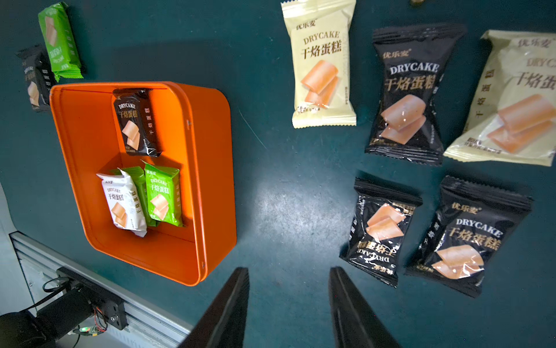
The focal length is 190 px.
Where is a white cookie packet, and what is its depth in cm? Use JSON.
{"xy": [120, 190], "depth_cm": 24.1}
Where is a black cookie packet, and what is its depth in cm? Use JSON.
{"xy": [479, 213], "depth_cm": 14.0}
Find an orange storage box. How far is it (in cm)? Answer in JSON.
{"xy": [180, 253], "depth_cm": 24.9}
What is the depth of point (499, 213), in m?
0.136
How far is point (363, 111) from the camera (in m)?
0.165
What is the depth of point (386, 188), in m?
0.167
